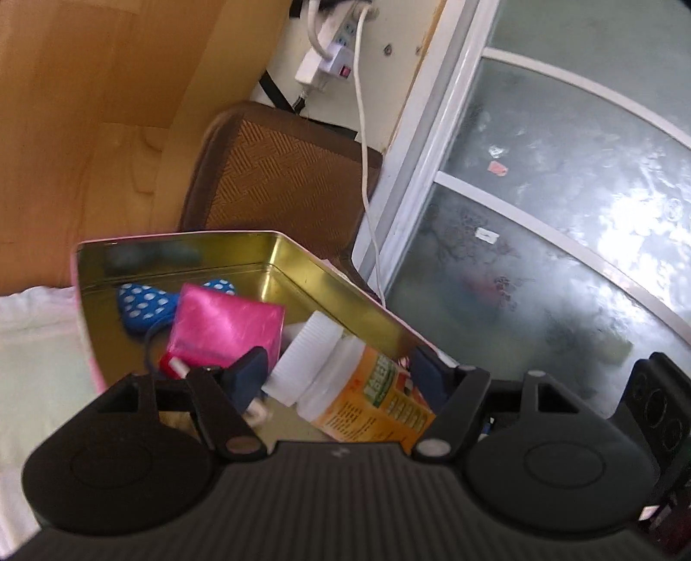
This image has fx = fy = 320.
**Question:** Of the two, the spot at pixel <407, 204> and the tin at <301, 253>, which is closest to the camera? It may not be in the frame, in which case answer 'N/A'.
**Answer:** the tin at <301, 253>

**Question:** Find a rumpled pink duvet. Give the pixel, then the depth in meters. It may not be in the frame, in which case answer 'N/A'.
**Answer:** N/A

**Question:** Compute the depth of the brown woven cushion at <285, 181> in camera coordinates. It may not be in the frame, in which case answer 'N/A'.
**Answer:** 0.431 m

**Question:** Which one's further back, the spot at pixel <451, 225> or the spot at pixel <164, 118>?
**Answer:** the spot at pixel <451, 225>

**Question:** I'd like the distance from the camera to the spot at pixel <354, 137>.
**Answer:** 0.515 m

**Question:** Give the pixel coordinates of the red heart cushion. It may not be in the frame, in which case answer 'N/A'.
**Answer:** N/A

